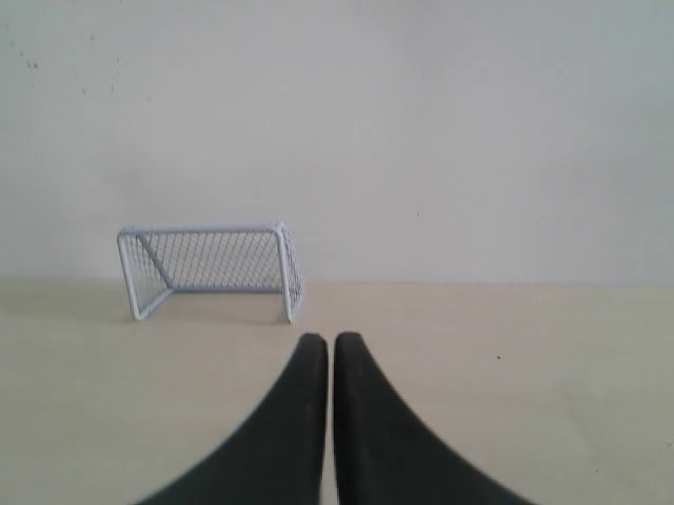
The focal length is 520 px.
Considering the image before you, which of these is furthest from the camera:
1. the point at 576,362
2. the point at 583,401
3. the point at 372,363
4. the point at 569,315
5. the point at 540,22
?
the point at 569,315

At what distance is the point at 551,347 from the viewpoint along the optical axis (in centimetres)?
55.1

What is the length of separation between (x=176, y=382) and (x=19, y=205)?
1.459 feet

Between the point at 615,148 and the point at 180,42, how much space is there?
538mm

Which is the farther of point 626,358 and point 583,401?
point 626,358

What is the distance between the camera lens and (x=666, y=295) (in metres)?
0.641

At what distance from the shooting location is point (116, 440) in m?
0.462

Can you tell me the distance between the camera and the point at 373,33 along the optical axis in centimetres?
60.5

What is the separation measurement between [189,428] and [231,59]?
429 millimetres

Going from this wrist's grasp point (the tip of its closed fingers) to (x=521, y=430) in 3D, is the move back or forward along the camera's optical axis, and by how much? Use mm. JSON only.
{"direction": "forward", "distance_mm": 316}

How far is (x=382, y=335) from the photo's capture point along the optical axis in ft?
1.963

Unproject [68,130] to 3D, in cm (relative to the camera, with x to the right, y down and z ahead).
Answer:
(-36.9, -13.9, 72.6)

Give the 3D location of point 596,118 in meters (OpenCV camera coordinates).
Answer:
(0.299, -0.129, 0.599)

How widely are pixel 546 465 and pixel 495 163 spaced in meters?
0.357

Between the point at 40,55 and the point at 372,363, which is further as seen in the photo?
the point at 40,55

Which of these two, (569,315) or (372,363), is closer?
(372,363)

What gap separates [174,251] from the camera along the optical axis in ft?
2.424

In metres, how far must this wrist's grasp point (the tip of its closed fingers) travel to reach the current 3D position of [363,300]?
0.572

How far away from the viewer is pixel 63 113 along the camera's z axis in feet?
2.353

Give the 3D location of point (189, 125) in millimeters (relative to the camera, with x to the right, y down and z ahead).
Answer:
(-194, -140, 691)

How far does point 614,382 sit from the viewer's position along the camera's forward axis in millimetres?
488

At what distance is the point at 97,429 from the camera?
0.479 m

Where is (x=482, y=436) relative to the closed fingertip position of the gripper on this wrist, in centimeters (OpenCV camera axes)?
(12.3, 13.8, 31.2)

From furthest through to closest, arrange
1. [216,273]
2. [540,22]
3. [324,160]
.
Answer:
[216,273] > [324,160] > [540,22]

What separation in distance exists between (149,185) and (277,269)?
0.218 metres

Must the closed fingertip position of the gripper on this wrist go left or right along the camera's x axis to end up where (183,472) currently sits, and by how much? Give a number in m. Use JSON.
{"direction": "left", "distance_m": 0.120}

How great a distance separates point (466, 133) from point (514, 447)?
14.20 inches
